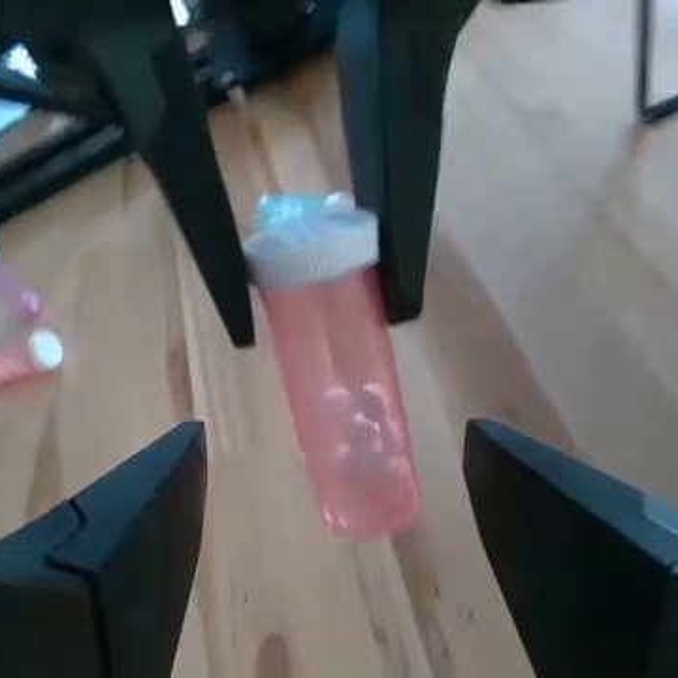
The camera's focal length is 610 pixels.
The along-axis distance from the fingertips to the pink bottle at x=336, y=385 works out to 0.4 inches.
